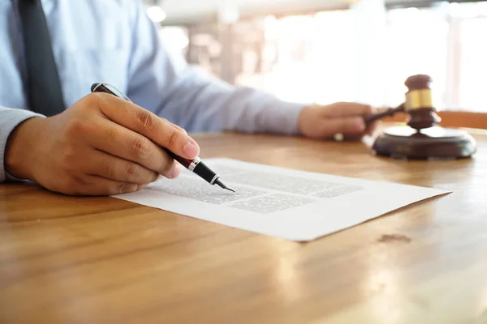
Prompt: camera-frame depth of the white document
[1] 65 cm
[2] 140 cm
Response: 1

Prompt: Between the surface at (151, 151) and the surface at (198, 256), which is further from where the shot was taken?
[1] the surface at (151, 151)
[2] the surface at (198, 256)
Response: 1

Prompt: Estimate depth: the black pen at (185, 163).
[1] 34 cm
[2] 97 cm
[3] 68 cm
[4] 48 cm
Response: 3

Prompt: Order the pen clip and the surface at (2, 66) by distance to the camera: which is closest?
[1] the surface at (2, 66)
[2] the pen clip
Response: 2

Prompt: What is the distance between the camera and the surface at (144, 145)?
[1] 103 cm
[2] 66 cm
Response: 2

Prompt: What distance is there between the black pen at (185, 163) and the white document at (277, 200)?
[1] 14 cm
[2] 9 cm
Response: 2

